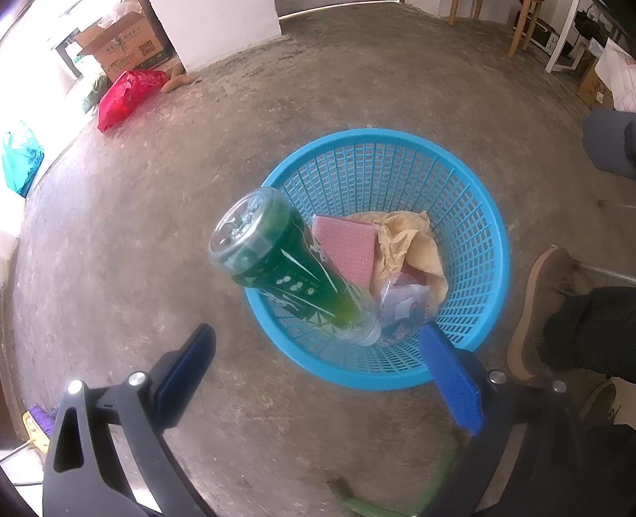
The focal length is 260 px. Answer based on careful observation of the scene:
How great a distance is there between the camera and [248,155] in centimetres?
50.8

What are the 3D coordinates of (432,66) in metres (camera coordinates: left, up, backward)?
(-0.358, 0.598, -0.564)

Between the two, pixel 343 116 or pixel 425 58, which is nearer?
pixel 343 116

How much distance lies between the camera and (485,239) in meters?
0.21

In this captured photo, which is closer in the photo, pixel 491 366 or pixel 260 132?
pixel 491 366

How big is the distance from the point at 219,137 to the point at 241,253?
515 millimetres

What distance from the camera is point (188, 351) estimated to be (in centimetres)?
8.4

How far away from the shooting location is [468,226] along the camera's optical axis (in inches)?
9.48

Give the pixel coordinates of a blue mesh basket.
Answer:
(474, 187)

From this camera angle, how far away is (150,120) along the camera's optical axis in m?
0.61

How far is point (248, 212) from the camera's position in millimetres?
172

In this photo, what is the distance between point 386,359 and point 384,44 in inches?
36.59

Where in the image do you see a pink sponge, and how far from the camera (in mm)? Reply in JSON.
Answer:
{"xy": [350, 249], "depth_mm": 301}

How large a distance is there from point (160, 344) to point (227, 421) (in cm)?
19.7

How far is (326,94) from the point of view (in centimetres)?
54.6

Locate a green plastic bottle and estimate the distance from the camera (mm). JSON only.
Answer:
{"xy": [275, 257], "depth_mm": 157}

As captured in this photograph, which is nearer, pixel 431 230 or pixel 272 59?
pixel 431 230

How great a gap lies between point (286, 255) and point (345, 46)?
2.779ft

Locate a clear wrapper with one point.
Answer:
(404,307)

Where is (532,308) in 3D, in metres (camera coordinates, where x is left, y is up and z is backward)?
(-0.378, -0.088, -0.323)

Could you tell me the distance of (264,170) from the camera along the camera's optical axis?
49.1 centimetres
